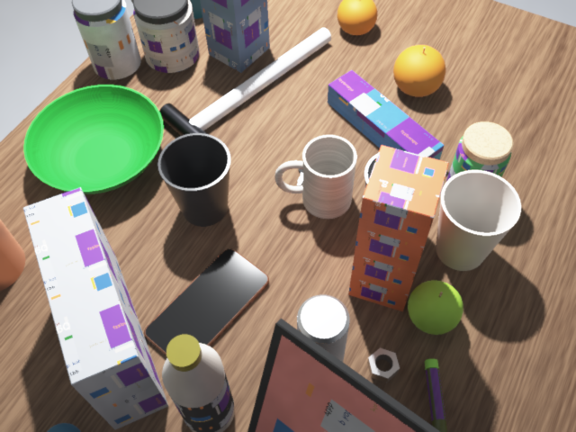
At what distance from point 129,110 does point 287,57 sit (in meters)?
0.26

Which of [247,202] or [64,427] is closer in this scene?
[64,427]

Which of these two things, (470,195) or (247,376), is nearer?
(247,376)

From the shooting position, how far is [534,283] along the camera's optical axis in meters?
0.79

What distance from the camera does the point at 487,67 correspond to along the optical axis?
3.285ft

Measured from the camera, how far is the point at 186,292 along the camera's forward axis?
2.579 feet

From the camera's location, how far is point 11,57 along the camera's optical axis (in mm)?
2180

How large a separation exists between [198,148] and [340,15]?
366 millimetres

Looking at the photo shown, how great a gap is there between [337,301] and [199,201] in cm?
23.7

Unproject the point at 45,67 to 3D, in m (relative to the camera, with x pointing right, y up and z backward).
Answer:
(-0.829, 0.509, -2.151)

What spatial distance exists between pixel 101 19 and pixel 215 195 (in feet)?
1.08

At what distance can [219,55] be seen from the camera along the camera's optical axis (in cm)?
100.8

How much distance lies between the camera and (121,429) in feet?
2.31

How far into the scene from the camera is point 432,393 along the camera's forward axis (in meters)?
0.71

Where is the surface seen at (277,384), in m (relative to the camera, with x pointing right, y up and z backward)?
(-0.010, -0.157, -0.584)

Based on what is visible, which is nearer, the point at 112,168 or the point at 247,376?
the point at 247,376

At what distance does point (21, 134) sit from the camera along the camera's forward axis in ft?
3.09

